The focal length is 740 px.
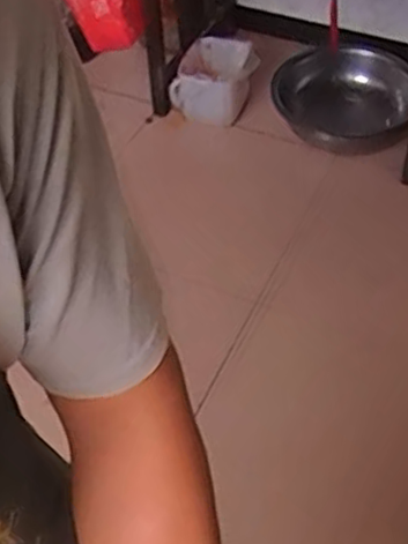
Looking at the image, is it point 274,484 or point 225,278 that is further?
point 225,278

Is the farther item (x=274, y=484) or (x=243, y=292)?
(x=243, y=292)

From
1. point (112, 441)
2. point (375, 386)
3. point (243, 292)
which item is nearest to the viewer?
point (112, 441)

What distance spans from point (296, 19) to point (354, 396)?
120.3 cm

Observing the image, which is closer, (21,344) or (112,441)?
(21,344)

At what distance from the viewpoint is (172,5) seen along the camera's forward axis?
214.2 cm

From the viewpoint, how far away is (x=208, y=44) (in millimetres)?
2137

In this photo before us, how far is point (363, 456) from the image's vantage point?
5.656 ft

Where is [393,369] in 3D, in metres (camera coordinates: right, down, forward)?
(0.463, 0.237, 1.795)

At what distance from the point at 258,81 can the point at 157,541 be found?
6.089 feet

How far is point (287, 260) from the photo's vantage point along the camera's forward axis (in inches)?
78.64

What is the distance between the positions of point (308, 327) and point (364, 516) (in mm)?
497

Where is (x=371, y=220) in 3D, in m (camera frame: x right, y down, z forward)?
(0.460, -0.142, 1.993)

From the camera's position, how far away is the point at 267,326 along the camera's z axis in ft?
6.42

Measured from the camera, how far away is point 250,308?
198.8 cm

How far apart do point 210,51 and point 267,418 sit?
1.06 meters

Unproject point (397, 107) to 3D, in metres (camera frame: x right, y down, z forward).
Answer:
(0.567, -0.481, 2.102)

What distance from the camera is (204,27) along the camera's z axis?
7.178 feet

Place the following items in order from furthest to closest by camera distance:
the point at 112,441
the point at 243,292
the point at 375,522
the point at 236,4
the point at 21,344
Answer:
the point at 236,4
the point at 243,292
the point at 375,522
the point at 112,441
the point at 21,344

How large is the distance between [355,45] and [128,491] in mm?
2010

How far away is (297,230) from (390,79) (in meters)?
0.55

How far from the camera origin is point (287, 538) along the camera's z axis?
163.5 centimetres

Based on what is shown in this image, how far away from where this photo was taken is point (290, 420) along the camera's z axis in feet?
5.99
